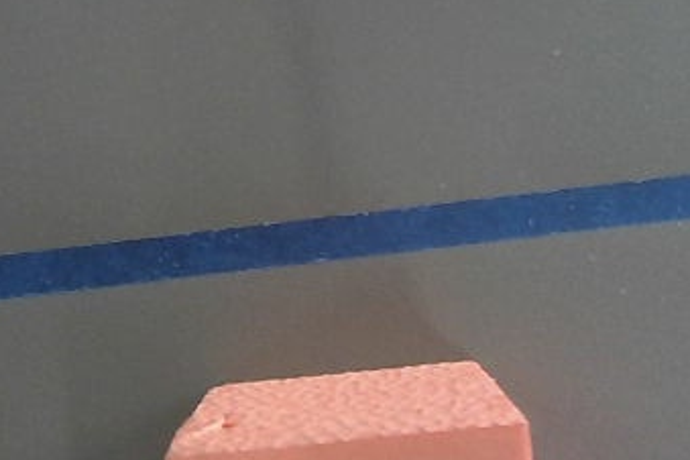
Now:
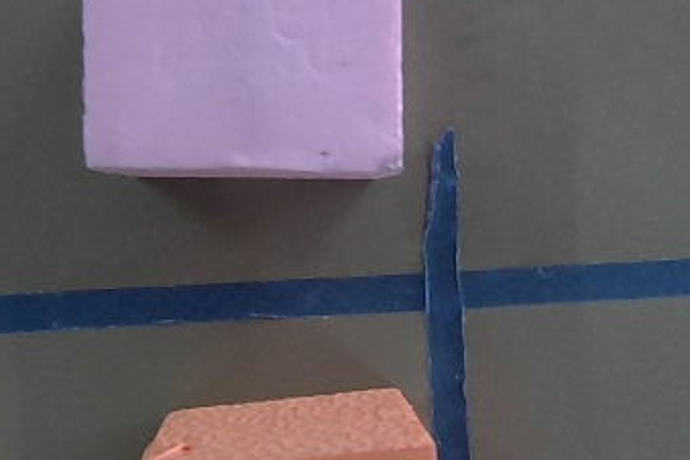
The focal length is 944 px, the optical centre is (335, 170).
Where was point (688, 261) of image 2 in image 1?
out of view
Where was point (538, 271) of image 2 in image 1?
out of view
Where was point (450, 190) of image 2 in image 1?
out of view
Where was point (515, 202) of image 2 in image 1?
out of view
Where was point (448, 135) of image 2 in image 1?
out of view
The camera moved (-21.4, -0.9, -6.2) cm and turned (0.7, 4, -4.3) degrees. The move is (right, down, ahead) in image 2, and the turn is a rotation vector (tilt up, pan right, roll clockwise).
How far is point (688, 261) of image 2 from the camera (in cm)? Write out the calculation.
In image 1: out of view, so can't triangulate
Depth ≈ 26.4 cm
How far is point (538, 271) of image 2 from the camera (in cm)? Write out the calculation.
In image 1: out of view, so can't triangulate
Depth ≈ 26.1 cm
